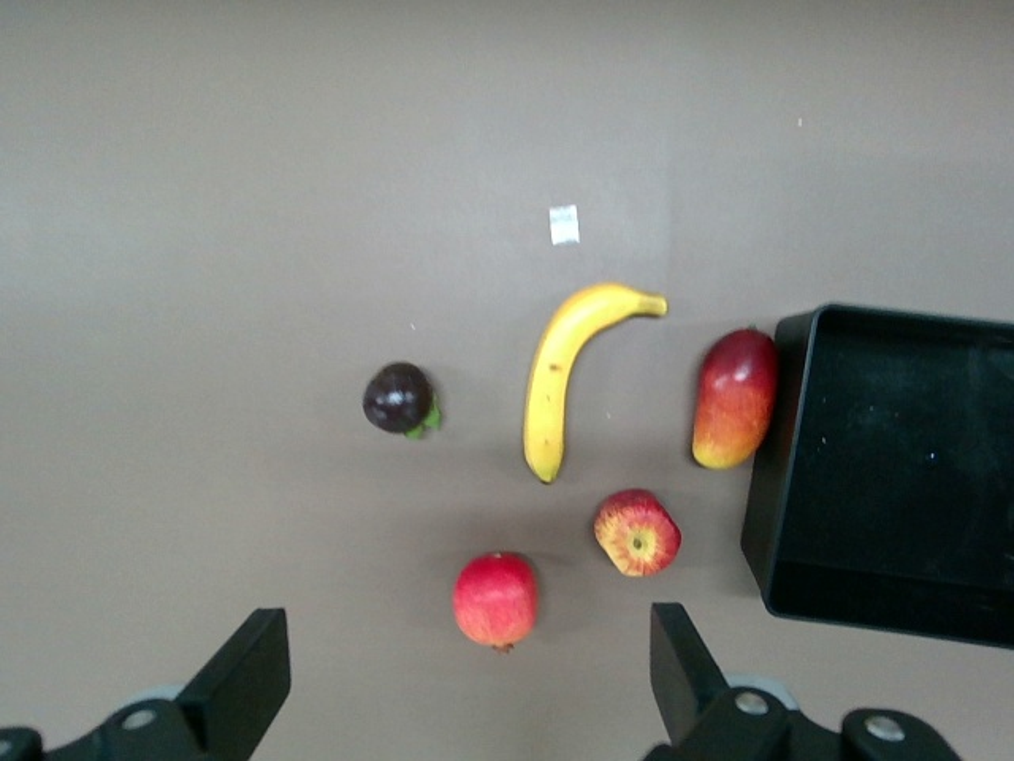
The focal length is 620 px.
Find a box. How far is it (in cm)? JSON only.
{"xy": [878, 523], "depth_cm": 55.0}
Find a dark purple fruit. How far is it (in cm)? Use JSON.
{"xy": [400, 405], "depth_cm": 51.6}
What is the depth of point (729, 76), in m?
0.516
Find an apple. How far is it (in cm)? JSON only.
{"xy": [639, 535], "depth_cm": 50.5}
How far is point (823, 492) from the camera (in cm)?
55.1
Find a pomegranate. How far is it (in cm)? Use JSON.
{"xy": [495, 590], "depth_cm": 52.0}
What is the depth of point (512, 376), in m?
0.559
